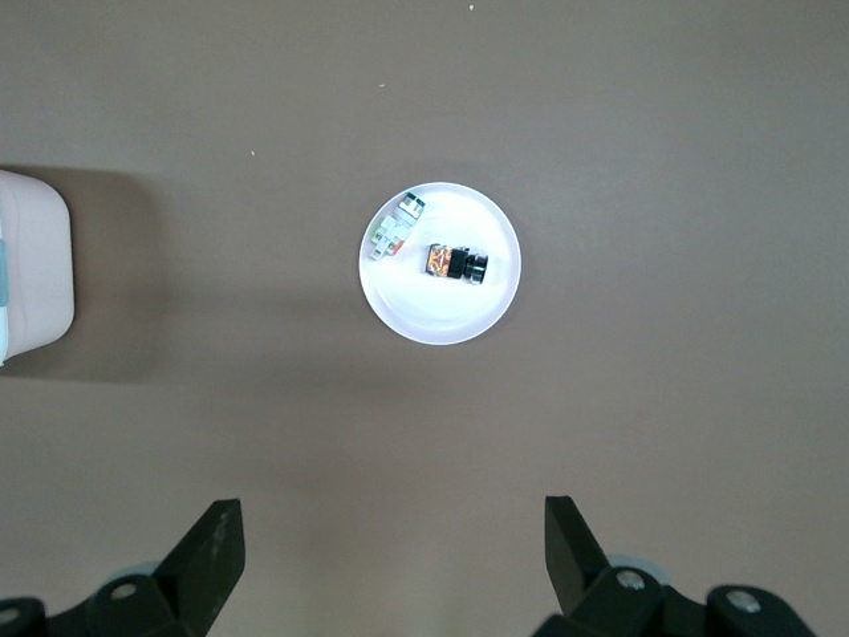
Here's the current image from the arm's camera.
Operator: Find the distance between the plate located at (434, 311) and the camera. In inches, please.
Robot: 24.0 inches
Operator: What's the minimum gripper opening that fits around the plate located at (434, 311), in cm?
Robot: 18.4 centimeters
